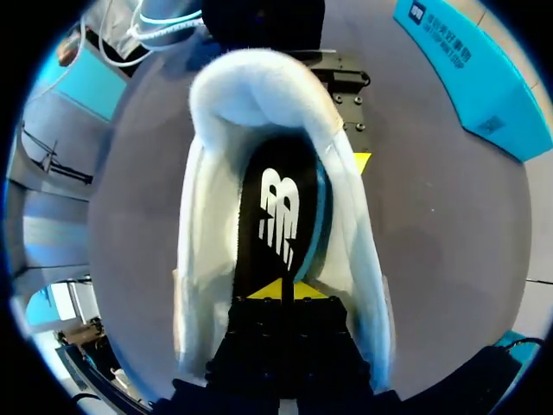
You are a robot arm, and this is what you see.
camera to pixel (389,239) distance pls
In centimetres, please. about 14.5 centimetres
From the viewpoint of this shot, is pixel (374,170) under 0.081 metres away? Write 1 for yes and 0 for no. 0
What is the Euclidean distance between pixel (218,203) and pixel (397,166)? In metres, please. about 0.158 metres
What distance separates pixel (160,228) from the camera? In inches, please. about 6.6 inches
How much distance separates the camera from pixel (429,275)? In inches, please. about 5.4 inches
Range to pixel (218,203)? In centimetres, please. about 9.0 centimetres
